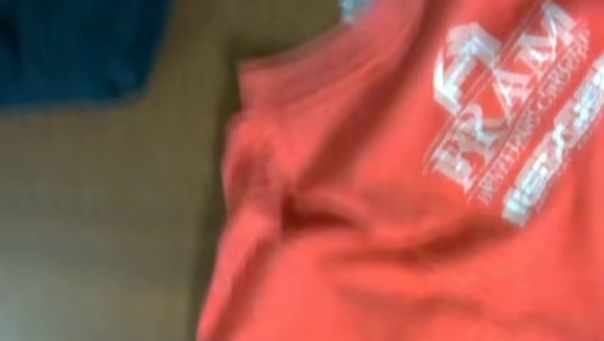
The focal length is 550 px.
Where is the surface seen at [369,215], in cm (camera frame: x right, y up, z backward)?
(3.7, -2.5, -29.1)

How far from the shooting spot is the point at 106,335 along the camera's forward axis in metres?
0.306

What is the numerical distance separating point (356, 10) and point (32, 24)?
0.150 metres

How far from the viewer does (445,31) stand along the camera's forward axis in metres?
0.281

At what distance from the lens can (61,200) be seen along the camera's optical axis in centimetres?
29.2

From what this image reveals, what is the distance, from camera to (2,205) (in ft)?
0.955

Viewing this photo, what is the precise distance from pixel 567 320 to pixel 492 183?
102mm

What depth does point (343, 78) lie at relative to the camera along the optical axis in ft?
0.928

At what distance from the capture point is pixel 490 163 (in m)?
0.293

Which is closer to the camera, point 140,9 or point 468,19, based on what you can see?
point 140,9

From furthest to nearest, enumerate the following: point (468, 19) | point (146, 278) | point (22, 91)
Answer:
point (146, 278)
point (468, 19)
point (22, 91)

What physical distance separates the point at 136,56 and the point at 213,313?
144mm

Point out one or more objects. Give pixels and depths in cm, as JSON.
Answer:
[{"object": "logo", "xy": [520, 111], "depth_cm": 28.9}]

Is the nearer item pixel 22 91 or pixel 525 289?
pixel 22 91

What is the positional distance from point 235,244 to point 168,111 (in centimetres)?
7.7

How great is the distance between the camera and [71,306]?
0.302 m

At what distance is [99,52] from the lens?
0.239m

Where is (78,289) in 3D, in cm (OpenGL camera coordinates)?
(-12.4, -6.6, -30.1)
